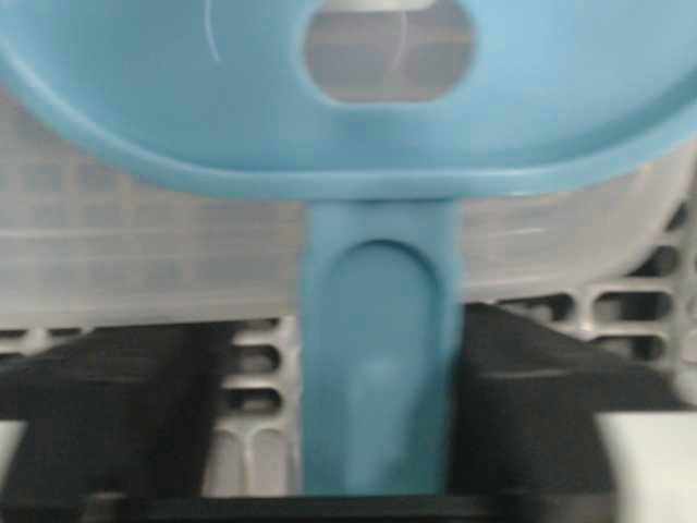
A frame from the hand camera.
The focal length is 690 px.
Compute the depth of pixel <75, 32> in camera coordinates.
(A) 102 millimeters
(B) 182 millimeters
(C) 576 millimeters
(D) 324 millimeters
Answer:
(A)
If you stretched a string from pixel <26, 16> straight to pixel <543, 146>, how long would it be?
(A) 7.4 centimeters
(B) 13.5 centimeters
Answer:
(A)
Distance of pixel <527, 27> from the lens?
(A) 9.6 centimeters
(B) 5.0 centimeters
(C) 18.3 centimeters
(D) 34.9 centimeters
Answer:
(A)
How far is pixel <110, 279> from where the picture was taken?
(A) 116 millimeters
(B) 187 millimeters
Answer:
(A)
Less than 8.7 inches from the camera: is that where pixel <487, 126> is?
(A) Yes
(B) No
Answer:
(A)
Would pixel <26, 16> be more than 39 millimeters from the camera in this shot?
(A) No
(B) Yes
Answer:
(B)
